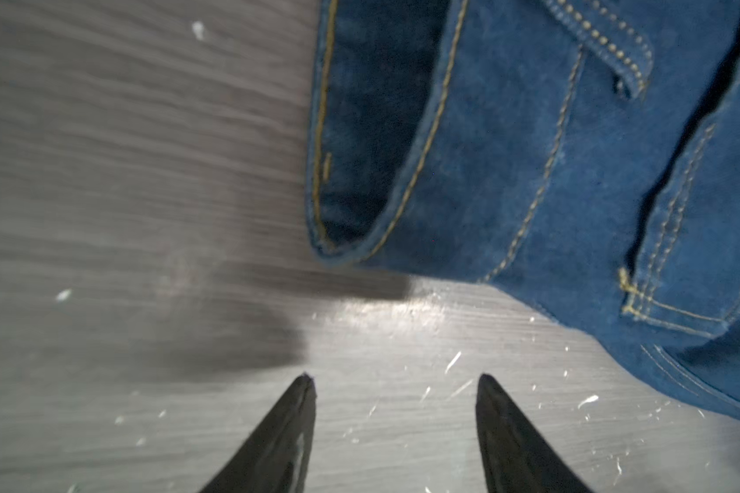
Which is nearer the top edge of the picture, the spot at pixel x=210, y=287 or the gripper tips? the spot at pixel x=210, y=287
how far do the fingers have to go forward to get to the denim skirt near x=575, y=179 1.4 in
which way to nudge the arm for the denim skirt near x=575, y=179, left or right right
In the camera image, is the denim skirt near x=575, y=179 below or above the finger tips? above
